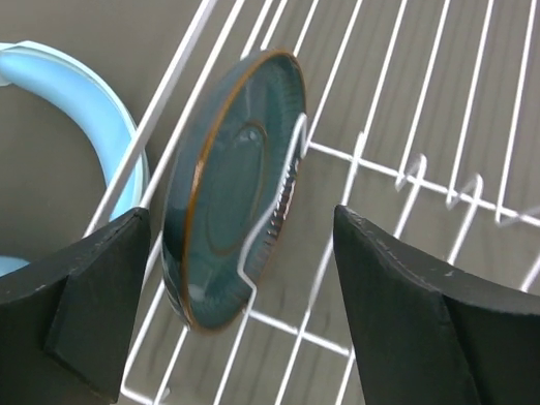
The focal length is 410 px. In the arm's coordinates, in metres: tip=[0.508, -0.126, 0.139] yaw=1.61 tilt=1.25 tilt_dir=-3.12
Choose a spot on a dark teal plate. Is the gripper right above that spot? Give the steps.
Dark teal plate: at (228, 175)
Where the gripper would land: (236, 246)
Offset right in the picture ≈ -0.005 m
Offset up in the picture ≈ 0.028 m
Picture right, in the arm's axes = (cos(yaw), sin(yaw)) = (cos(1.61), sin(1.61)) = (-0.039, 0.999)
Picture up, in the arm's axes = (-sin(yaw), cos(yaw)) = (-0.999, -0.039)
Move = offset right · picture right + offset up · picture up = -0.005 · (-0.039, 0.999) + 0.028 · (-0.999, -0.039) = (-0.028, -0.006) m
Goal = tip + move = (0.508, -0.126) + (-0.028, -0.006) = (0.480, -0.132) m
Distance to move = √((-0.028)² + (-0.006)²) = 0.029 m
Lined up (within 0.02 m)? 0.029 ≥ 0.02, so no
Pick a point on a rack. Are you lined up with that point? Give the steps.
Rack: at (508, 192)
Where the gripper would land: (236, 246)
Offset right in the picture ≈ 0.181 m
Offset up in the picture ≈ 0.044 m
Picture right, in the arm's axes = (cos(yaw), sin(yaw)) = (cos(1.61), sin(1.61)) = (-0.039, 0.999)
Picture up, in the arm's axes = (-sin(yaw), cos(yaw)) = (-0.999, -0.039)
Move = offset right · picture right + offset up · picture up = 0.181 · (-0.039, 0.999) + 0.044 · (-0.999, -0.039) = (-0.051, 0.179) m
Goal = tip + move = (0.508, -0.126) + (-0.051, 0.179) = (0.457, 0.053) m
Distance to move = √((-0.051)² + 0.179²) = 0.186 m
Lined up (within 0.02 m)? 0.186 ≥ 0.02, so no
